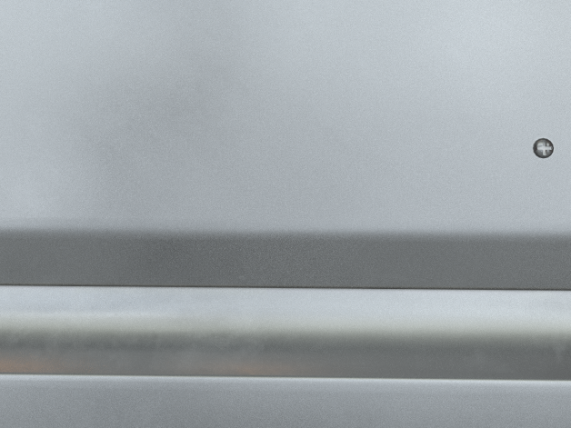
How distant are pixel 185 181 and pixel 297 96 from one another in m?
0.06

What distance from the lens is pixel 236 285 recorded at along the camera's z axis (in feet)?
1.14

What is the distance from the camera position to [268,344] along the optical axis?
1.12ft

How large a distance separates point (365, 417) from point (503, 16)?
0.57 feet

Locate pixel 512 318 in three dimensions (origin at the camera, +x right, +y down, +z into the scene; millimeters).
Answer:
(95, 43, 342)

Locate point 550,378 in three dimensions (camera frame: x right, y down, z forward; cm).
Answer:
(11, 6, 33)

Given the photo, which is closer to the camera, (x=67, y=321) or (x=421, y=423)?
(x=421, y=423)

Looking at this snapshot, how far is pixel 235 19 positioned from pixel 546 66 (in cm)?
13

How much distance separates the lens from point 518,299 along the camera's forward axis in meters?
0.34

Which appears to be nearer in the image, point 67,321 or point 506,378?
point 506,378

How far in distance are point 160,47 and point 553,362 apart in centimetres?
21

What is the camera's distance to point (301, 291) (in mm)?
349

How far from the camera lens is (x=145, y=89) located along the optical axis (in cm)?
34

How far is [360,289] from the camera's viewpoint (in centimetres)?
35

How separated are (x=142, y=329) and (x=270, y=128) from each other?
10 cm

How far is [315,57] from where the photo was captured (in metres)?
0.34

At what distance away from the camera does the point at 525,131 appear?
1.09ft

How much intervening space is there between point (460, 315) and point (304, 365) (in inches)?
2.7

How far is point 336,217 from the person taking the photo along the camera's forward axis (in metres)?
0.34

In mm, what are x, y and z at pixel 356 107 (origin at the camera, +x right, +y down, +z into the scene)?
(30, -45, 335)
